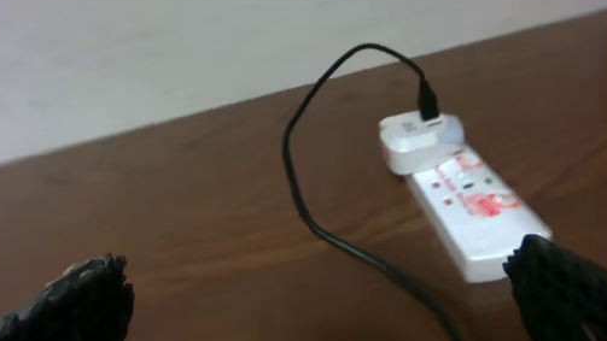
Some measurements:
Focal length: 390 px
Query: gripper aperture needed for the white plug seen at [420, 142]? Report lengths in cm.
Result: 7.0
